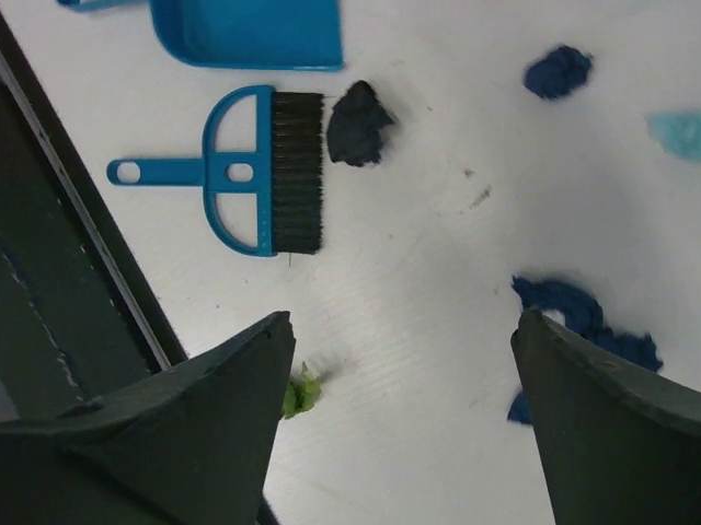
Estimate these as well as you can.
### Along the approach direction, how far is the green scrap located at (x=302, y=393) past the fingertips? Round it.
5 centimeters

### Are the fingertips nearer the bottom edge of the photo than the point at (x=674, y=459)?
Nope

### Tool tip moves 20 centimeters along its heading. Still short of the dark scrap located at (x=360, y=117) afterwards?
Nope

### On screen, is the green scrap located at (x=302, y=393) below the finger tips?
Yep

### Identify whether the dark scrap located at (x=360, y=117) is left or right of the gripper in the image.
Left

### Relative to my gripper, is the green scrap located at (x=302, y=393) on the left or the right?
Left

